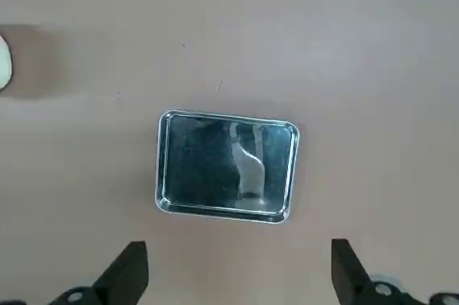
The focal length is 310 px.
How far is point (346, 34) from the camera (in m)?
0.572
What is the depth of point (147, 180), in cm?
62.1
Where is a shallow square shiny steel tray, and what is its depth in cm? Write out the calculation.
Location: (224, 166)
Opposite edges: (157, 159), (294, 173)
Span in the image = sqrt((294 - 157)**2 + (173 - 159)**2) = 138 px
Actual span ~ 26.9 cm
Distance from the camera = focal length * actual span / span in the image = 310 * 26.9 / 138 = 60.4 cm
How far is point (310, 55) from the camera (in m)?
0.579
